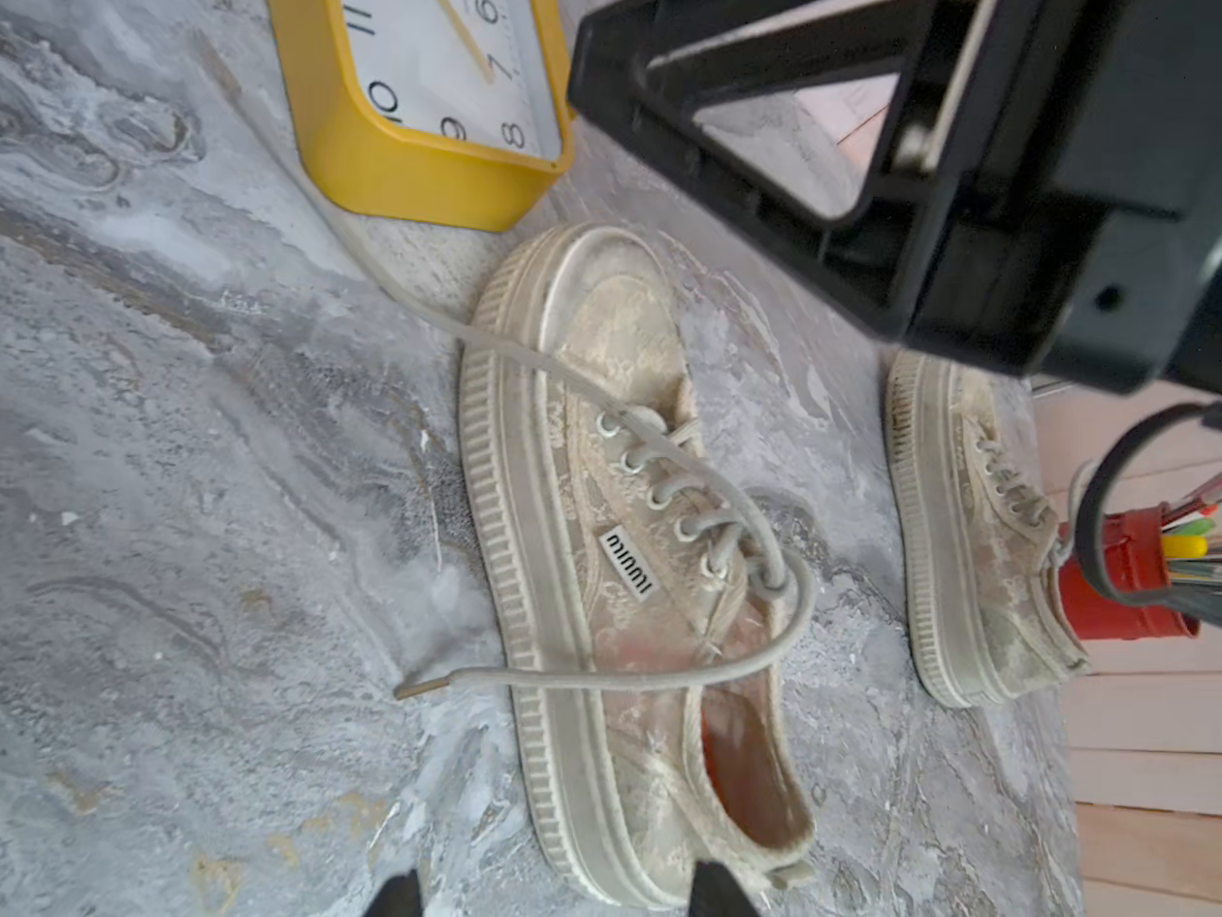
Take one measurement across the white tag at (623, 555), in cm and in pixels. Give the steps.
Actual span ≈ 2.4 cm
Opposite edges: (608, 532), (650, 595)
Apparent span = √((650 − 608)² + (595 − 532)²) = 76 px
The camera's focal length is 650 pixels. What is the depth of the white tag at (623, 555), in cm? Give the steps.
Distance = focal length × actual span ÷ apparent span = 650 × 2.4 ÷ 76 = 20.5 cm
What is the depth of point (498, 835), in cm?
23.5
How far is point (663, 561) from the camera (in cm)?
21.4
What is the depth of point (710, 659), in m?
0.20
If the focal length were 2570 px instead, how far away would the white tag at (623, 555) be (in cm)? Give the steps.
Distance = focal length × actual span ÷ apparent span = 2570 × 2.4 ÷ 76 = 81.2 cm
